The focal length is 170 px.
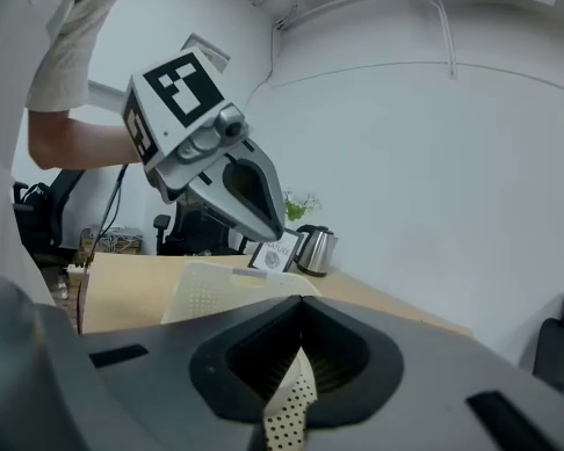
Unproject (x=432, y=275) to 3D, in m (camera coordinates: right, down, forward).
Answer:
(0.701, 0.249, 0.647)

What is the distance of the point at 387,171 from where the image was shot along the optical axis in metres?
0.820

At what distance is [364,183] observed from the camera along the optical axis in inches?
35.69

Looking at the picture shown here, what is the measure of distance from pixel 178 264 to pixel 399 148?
1.130 m

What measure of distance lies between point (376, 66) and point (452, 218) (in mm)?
1088

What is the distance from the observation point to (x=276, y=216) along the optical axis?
0.183 meters

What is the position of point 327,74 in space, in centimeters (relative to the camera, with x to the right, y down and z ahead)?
(34.2, -119.7, 108.1)

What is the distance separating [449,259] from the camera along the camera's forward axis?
1.957 feet

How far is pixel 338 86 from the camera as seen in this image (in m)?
1.023

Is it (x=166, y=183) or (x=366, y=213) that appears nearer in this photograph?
(x=166, y=183)

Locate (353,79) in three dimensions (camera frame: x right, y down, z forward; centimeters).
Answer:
(48.6, -103.2, 94.0)

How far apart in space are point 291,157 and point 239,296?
3.808ft

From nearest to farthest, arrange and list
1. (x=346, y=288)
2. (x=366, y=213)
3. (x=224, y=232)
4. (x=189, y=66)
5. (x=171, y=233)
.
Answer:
(x=189, y=66), (x=346, y=288), (x=366, y=213), (x=171, y=233), (x=224, y=232)

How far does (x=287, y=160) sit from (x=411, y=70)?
1.077 m

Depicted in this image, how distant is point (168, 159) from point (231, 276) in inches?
11.01

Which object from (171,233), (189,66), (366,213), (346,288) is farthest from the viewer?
(171,233)

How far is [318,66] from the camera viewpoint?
1.146 metres

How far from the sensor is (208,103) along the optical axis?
4.57 inches

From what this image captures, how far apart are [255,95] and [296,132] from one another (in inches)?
34.02

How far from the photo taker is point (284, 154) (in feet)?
4.409

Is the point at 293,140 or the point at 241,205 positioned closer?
the point at 241,205

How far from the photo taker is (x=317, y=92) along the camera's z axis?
3.764 feet

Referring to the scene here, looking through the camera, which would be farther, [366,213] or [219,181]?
[366,213]
